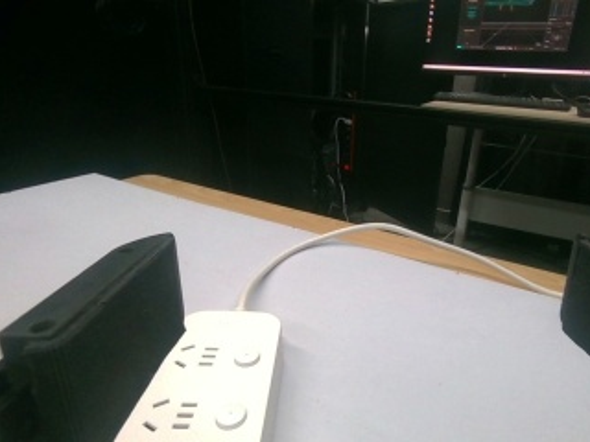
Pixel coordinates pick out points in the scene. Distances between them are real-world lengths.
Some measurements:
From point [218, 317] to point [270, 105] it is 60.9 inches.
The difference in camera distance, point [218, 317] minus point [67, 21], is -30.4 inches.
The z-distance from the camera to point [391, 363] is 11.0 inches.
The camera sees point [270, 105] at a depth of 67.8 inches.
